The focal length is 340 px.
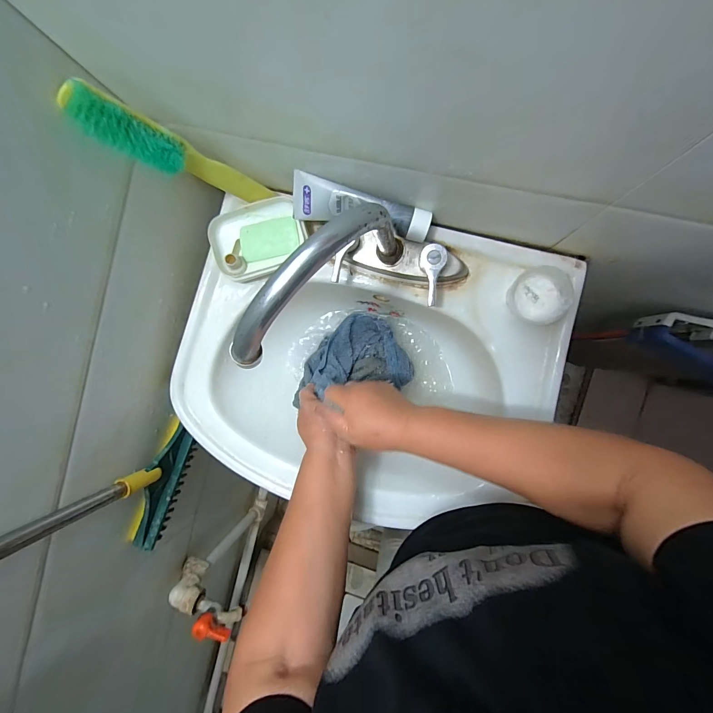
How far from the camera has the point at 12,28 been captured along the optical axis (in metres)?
0.23

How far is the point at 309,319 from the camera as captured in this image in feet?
1.70

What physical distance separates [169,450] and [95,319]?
20.9 centimetres

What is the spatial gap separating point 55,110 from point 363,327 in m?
0.38

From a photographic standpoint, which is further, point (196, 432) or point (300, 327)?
point (300, 327)

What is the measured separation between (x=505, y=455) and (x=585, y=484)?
6.2cm

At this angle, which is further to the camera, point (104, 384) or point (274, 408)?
point (274, 408)

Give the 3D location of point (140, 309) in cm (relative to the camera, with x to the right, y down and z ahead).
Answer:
(-25.5, -5.5, 39.8)

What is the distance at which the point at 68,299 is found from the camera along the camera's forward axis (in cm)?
31.2

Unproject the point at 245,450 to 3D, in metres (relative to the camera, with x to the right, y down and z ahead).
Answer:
(-0.153, 0.130, 0.465)

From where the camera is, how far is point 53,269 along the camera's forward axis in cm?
29.3

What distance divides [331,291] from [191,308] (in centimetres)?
19.4

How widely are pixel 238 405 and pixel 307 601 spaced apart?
26.9 cm

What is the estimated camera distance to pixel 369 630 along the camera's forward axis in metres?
0.22

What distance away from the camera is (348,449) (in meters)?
0.38

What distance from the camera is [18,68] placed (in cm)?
23.7

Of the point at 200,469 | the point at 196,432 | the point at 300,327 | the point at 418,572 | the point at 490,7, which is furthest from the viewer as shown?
the point at 200,469

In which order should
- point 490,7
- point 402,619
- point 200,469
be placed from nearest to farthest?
point 402,619 → point 490,7 → point 200,469

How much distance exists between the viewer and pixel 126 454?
0.44 m

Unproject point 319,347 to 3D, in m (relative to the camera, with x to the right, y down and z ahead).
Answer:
(-0.059, -0.015, 0.531)

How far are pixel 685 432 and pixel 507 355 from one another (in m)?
1.59

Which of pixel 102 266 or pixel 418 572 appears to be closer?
pixel 418 572

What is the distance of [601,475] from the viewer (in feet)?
0.82
